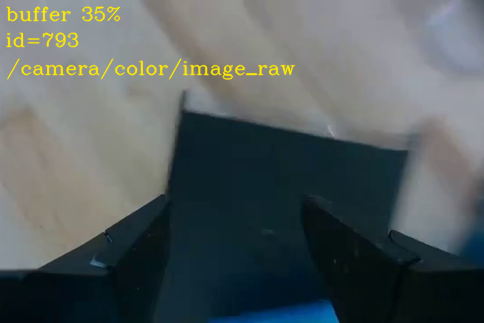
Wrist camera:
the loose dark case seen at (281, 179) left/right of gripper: right
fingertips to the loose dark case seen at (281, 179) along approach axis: 4.7 cm
